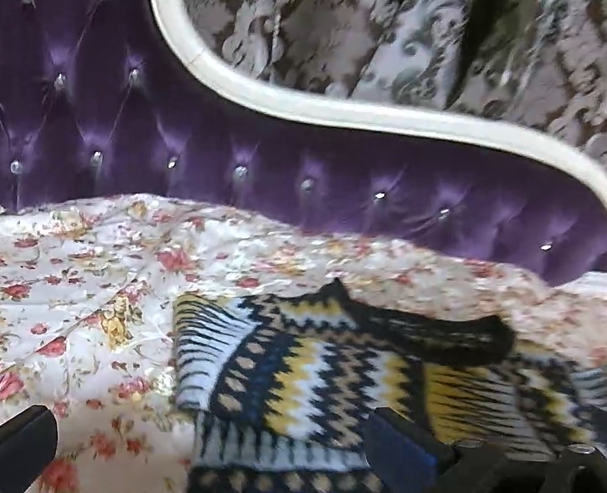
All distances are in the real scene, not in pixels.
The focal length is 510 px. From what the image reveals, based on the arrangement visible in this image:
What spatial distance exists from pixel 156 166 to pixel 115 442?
1.428 feet

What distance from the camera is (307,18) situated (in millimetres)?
663

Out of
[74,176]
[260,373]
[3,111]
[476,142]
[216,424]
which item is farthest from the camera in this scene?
[476,142]

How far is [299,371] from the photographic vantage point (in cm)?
33.2

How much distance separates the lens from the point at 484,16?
619 millimetres

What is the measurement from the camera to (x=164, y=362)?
0.338 metres

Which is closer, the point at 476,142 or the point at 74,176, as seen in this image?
the point at 74,176

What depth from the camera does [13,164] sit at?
21.91 inches

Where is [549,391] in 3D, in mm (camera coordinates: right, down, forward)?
(216, 116, 389)

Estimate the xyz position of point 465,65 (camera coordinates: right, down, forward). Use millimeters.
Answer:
(230, -249, 650)

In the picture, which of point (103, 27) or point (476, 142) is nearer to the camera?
point (103, 27)

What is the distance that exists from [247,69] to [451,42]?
0.276 m

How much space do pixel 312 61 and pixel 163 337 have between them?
457 mm

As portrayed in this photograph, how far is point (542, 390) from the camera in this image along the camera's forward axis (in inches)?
15.24

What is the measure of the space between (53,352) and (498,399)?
32.3 centimetres

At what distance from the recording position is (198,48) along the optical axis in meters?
0.628

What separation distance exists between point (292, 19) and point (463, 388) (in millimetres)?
549

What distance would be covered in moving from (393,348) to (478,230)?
32.9 cm

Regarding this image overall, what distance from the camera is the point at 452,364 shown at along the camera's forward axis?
1.338 ft

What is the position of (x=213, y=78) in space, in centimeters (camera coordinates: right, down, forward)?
(-11.1, -22.1, 63.7)

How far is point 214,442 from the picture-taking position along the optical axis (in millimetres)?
271

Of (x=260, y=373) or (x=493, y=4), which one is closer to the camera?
(x=260, y=373)

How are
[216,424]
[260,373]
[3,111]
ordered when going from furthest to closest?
[3,111] → [260,373] → [216,424]
